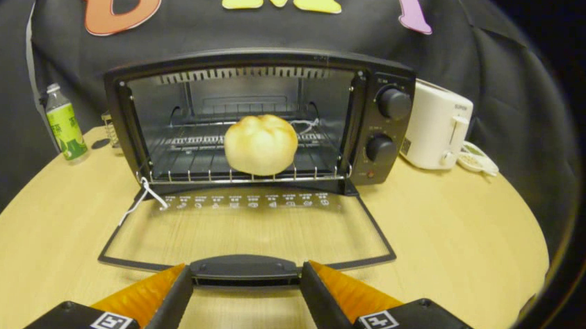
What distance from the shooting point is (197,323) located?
126mm

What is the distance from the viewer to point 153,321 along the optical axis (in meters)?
0.060

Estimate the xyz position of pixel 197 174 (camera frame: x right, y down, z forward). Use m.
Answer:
(-0.116, 0.013, 0.259)

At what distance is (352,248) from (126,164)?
0.402 m

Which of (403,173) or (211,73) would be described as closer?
(211,73)

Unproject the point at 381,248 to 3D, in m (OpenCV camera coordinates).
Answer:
(0.103, 0.101, 0.224)

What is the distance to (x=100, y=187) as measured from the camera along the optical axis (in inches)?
10.69

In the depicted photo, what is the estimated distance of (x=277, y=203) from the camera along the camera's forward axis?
10.96 inches

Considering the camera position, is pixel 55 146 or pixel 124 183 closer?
pixel 124 183

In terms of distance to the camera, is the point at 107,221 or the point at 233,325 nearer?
the point at 233,325

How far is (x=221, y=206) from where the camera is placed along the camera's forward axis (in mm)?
262

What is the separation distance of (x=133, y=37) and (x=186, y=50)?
7.05 inches

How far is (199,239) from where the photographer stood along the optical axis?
21.1cm

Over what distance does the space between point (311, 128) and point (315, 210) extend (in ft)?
0.527

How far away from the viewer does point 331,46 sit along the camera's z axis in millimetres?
549

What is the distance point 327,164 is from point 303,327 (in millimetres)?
229

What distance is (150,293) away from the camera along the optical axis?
0.083m

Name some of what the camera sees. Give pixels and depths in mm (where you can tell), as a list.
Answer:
- pale round bun [259,144]: 197 mm
- table [457,246]
- black toaster oven [337,64]: 195 mm
- wire rack [193,166]
- green-labelled bottle [65,124]: 268 mm
- white toaster [436,124]
